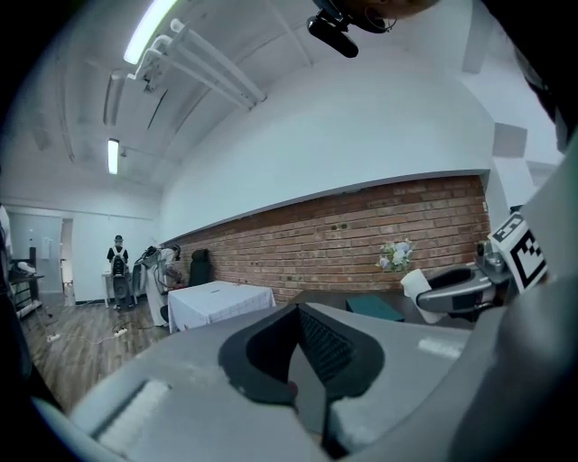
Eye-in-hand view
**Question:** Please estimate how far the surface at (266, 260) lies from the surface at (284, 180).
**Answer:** Approx. 65.7 centimetres

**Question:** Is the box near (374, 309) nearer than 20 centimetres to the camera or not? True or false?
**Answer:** False

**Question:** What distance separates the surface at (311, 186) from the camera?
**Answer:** Approx. 83.5 centimetres

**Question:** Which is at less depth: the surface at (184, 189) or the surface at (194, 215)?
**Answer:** The surface at (194, 215)

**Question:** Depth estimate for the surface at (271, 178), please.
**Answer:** Approx. 99.5 centimetres

